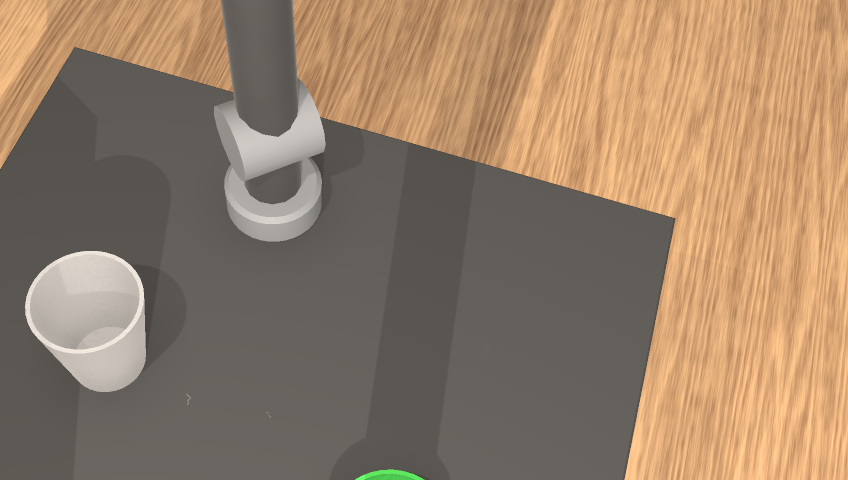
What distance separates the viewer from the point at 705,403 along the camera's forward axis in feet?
5.67

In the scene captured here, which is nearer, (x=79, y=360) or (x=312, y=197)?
(x=79, y=360)

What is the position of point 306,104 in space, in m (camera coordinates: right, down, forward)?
(-0.085, -0.098, 0.778)

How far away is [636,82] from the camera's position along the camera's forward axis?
6.748 ft

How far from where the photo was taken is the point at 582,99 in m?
2.02

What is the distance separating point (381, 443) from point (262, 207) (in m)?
0.21

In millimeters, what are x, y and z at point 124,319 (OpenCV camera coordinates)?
(-223, 59, 802)

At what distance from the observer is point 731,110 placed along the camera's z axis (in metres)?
2.04

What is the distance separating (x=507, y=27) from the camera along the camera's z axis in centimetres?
210.0

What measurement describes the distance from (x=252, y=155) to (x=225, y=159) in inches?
5.65

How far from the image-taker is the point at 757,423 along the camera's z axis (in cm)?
171.9

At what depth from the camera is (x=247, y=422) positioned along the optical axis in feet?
2.59

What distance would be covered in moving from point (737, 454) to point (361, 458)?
1070mm

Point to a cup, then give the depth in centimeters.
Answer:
[91,318], 79.9 centimeters

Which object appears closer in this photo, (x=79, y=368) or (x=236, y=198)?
(x=79, y=368)

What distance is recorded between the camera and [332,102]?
1.97 m

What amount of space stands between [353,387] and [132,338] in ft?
0.56

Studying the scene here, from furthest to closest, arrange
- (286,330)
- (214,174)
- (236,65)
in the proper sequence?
(214,174), (286,330), (236,65)
